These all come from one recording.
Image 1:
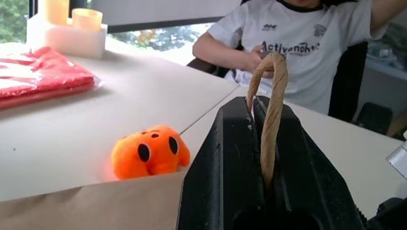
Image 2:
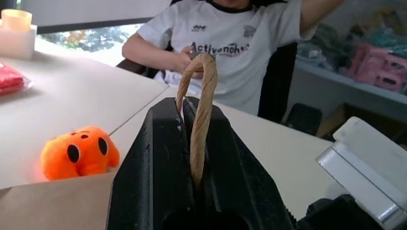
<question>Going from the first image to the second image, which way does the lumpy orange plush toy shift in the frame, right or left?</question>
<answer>left</answer>
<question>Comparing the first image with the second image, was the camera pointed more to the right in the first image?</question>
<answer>no</answer>
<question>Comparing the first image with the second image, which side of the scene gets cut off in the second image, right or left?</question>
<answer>left</answer>
